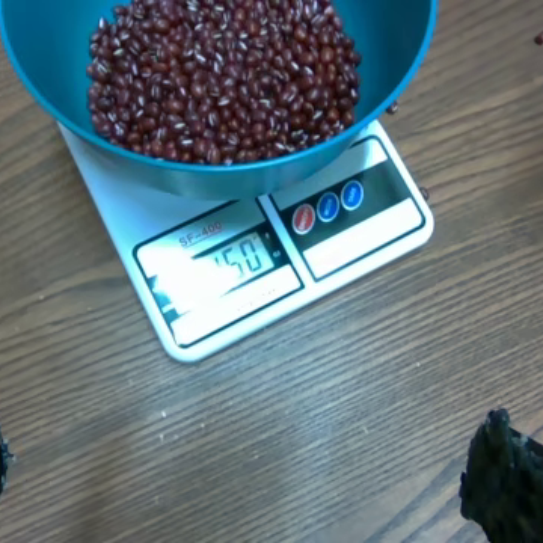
> what move, relative to the hand itself, reaches the blue bowl at <47, 27>
[a] right: 8.5 cm; down: 7.5 cm; forward: 16.6 cm
[b] right: 8.5 cm; up: 7.5 cm; forward: 16.6 cm
[c] left: 8.5 cm; up: 7.5 cm; forward: 16.6 cm
[d] left: 8.5 cm; down: 7.5 cm; forward: 16.6 cm
[c] left: 8.5 cm; up: 7.5 cm; forward: 16.6 cm
> Is the closest approach of the TCP's axis to the scale at <231, 263> within 4.3 cm?
[a] No
[b] Yes
[b] Yes
> how far in front of the tool tip is the scale at <231, 263>, along the approach
[a] 6.9 cm
[b] 14.7 cm
[b] 14.7 cm
